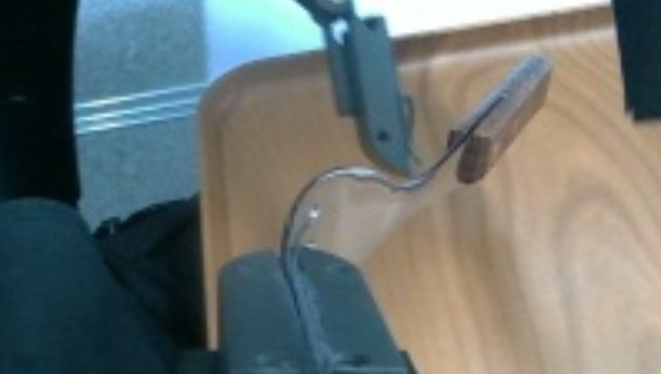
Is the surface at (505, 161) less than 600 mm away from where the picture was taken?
Yes
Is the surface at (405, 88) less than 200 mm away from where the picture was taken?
No
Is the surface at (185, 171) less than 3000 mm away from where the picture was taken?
Yes
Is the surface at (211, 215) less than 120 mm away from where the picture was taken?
No
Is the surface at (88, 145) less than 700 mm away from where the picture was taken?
No
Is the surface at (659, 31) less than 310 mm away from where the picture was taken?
Yes
